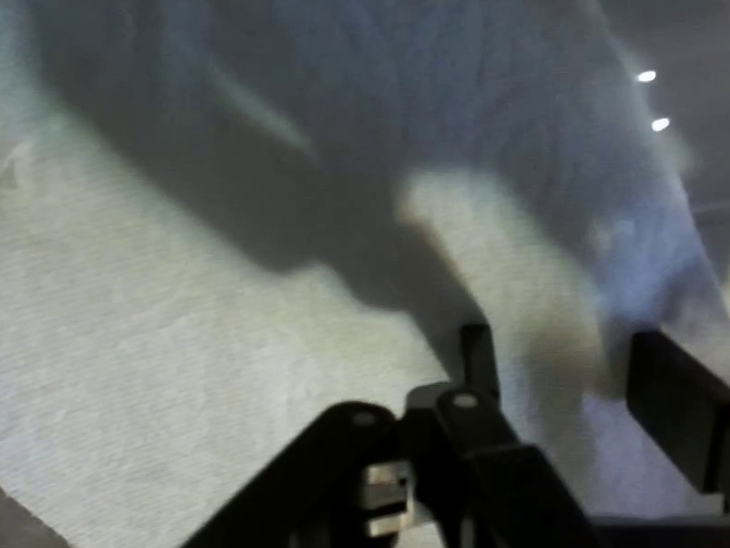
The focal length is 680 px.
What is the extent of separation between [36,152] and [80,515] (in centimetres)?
9.3

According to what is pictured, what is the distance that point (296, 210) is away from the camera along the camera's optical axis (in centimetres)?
15.3

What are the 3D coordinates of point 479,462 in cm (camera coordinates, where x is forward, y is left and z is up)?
(9.7, -1.7, -2.8)

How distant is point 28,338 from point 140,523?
56 mm

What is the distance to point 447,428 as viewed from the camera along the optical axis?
0.378ft

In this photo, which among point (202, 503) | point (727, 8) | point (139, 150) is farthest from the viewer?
point (202, 503)

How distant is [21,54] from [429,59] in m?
0.083

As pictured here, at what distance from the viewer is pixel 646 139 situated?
13.5 cm

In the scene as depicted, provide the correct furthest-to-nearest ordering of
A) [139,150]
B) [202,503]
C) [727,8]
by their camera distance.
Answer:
[202,503] → [139,150] → [727,8]

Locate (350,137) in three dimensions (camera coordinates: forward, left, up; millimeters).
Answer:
(144, 3, 29)

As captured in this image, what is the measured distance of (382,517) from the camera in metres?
0.117

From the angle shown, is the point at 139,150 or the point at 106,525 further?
the point at 106,525

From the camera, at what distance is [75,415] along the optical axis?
0.175m

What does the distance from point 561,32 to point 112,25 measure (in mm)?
89

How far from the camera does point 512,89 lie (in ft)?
0.440

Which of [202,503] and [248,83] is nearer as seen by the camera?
[248,83]

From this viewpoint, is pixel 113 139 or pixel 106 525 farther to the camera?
pixel 106 525

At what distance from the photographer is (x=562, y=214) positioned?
0.466 feet

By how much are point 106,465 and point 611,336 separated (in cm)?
13.0

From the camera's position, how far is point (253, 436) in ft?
0.576

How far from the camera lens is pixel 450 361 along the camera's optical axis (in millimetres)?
161

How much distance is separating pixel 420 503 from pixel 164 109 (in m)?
0.095

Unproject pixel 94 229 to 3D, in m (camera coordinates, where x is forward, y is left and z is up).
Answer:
(0.160, 0.060, 0.010)
